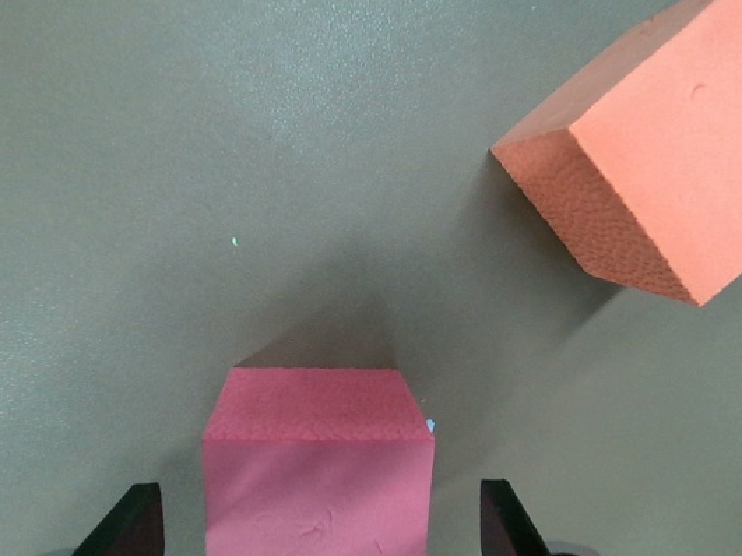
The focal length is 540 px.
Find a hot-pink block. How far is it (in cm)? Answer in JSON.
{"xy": [317, 456], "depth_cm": 13.2}
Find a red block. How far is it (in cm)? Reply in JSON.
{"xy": [658, 162], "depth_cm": 13.0}
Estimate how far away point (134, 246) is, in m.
0.180
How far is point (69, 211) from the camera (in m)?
0.176
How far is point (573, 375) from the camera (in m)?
0.201
